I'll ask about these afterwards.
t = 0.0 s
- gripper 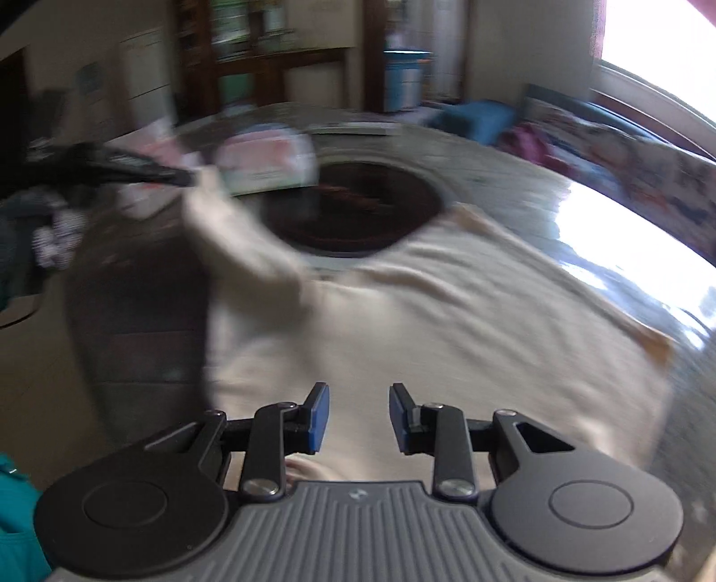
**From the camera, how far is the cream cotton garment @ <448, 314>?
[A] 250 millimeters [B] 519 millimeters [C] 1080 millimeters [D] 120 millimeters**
A

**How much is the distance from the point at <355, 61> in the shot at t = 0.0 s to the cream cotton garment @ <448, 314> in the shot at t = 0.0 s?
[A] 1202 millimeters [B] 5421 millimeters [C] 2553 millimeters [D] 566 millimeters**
C

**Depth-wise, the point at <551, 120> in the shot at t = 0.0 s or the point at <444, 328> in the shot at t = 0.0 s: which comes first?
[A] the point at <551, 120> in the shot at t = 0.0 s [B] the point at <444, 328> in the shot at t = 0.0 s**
B

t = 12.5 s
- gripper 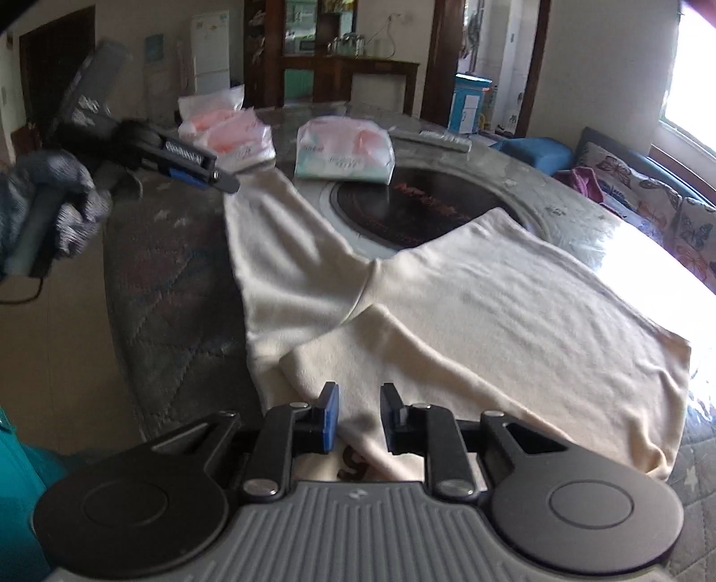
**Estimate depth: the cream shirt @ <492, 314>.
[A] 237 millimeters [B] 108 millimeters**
A

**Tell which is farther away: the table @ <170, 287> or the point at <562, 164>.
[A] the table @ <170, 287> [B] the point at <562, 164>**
B

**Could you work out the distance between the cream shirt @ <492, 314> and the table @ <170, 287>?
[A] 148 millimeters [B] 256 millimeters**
B

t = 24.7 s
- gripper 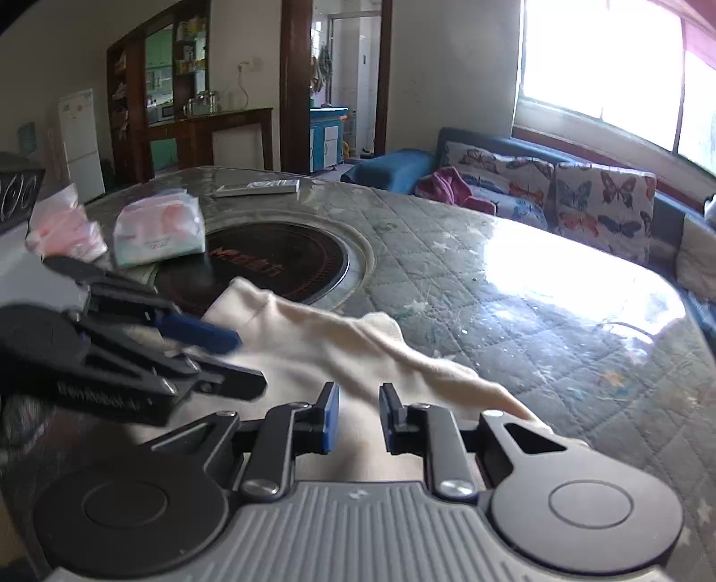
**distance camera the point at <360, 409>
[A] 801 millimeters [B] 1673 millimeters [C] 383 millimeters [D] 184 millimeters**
D

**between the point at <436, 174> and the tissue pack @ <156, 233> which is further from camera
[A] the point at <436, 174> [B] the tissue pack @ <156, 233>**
A

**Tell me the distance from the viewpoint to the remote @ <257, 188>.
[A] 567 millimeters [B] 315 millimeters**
A

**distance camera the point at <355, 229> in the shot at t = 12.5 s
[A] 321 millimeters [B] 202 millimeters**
A

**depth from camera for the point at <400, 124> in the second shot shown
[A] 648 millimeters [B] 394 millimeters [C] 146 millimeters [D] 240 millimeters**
A

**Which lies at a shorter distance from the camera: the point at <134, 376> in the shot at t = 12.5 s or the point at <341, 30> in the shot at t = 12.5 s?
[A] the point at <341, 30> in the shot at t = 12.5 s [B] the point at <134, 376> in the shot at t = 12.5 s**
B

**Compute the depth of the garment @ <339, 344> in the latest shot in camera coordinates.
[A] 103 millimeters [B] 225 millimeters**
B

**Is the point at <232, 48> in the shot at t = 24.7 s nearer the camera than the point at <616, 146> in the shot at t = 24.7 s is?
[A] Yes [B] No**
B

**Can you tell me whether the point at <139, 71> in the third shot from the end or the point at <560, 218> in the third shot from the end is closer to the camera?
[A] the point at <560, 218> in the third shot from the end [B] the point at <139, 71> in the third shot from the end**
A

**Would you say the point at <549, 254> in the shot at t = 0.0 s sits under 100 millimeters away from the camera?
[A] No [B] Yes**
A

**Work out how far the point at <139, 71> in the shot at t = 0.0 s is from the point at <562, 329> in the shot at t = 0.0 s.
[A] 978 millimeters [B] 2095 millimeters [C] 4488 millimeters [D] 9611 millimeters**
C

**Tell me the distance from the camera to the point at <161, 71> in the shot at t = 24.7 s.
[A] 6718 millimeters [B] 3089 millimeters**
B

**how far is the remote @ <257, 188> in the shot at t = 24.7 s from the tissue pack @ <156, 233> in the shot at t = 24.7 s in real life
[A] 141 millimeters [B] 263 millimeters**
B

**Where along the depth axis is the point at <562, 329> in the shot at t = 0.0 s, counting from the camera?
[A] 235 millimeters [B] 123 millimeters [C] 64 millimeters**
A

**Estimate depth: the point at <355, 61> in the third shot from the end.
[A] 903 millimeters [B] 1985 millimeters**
B

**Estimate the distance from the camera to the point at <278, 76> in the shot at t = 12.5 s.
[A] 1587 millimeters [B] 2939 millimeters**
B

